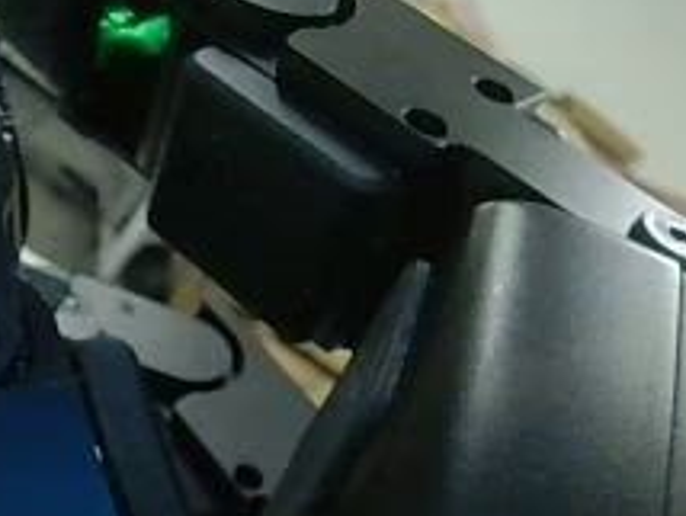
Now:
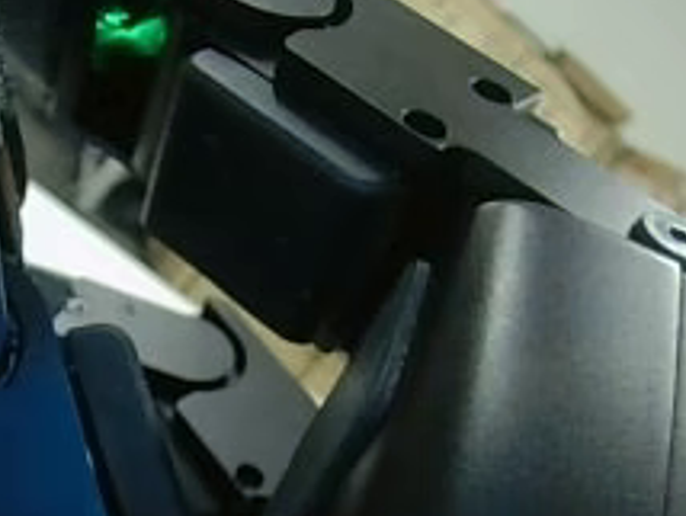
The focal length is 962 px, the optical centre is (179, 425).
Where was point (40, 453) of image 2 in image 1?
moved
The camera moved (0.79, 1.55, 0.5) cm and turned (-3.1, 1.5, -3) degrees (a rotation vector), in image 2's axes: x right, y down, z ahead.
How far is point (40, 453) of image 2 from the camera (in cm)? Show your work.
In image 1: it moved, so can't triangulate
Estimated depth ≈ 7.4 cm
